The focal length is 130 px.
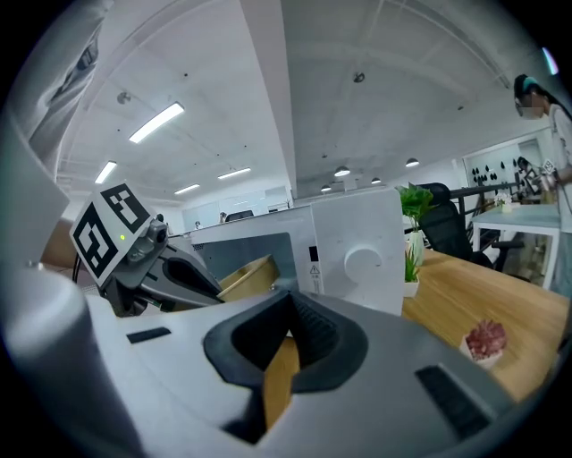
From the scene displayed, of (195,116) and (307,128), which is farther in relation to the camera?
(307,128)

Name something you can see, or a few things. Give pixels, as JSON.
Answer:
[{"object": "bowl", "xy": [245, 273]}]

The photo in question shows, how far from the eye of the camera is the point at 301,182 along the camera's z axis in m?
6.97

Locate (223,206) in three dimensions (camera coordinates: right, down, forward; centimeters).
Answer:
(-285.4, -78.8, 535.5)

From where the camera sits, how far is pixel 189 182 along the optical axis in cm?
506.1

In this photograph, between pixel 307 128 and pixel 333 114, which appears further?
pixel 307 128

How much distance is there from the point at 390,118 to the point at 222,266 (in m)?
5.17

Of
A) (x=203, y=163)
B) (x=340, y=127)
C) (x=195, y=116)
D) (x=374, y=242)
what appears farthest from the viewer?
(x=203, y=163)

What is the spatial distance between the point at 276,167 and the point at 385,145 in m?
4.70

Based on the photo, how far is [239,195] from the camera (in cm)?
541.5

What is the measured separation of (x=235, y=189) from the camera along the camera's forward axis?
5452 mm

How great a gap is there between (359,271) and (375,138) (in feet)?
19.09

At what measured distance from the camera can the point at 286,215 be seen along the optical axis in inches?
7.58

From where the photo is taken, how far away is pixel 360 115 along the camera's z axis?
112.53 inches

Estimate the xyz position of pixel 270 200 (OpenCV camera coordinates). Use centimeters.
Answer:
(-87.6, -101.6, 562.6)

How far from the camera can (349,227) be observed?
0.14m

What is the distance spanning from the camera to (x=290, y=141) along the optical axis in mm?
1889

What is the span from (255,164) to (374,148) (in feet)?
16.55
